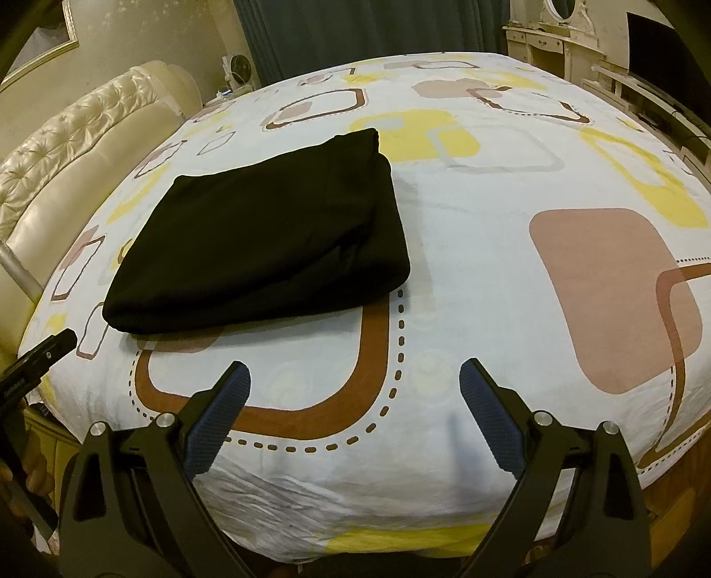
Does the surface at (x=305, y=272) lie farther from the camera than the surface at (x=166, y=97)? Yes or no?
no
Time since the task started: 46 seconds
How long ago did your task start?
46 seconds ago
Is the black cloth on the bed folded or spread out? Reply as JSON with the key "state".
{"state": "folded"}
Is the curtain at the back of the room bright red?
No, the curtain at the back is a dark grey-green colour.
The surface at (x=188, y=91) vs the spot at (x=262, y=236): is the first one nearer the camera? Yes or no?
no
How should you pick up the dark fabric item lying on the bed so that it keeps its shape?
Grip all its layers together at one edge and lift slowly, supporting it from below if possible.
